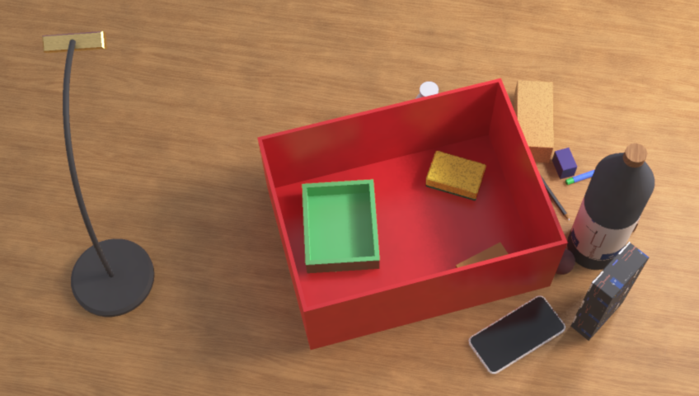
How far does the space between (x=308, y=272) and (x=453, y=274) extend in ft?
0.924

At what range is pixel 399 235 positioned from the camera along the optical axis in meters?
1.719

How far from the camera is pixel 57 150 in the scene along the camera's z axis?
181.0 cm

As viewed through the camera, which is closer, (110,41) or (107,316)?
(107,316)

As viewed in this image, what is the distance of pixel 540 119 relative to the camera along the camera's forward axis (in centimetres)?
175.5

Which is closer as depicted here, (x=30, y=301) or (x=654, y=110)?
(x=30, y=301)

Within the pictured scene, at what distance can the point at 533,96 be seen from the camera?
177.5 cm

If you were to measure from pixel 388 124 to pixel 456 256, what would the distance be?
0.243 metres

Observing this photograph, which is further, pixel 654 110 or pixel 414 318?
pixel 654 110

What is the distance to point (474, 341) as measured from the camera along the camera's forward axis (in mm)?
1627

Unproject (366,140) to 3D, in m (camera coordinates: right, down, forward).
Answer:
(0.028, -0.094, 1.705)

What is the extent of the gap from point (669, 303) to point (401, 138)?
1.668ft

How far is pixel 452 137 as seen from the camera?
5.823 feet

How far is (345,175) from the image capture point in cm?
177.2

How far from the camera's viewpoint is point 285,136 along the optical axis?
162.5cm

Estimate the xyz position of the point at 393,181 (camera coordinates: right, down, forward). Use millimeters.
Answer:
(75, -29, 1765)

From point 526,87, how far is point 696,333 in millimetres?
494
